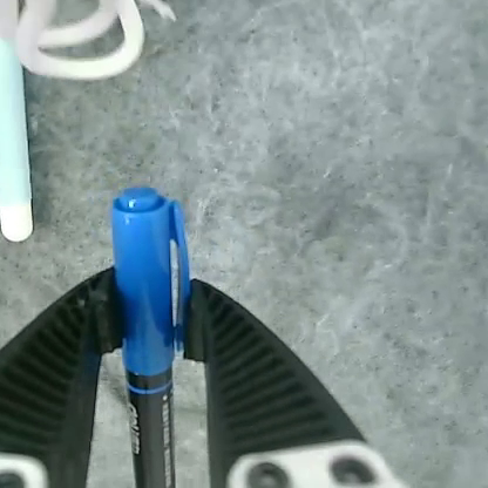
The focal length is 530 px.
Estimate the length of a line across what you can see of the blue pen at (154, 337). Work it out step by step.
Actual span ≈ 1.4 cm
Edge pixels: (124, 339), (182, 336)
Span in pixels = √((182 − 124)² + (339 − 336)²) = 58 px
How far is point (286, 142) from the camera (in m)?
0.196
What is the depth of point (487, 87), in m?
0.196
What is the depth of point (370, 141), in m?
0.198
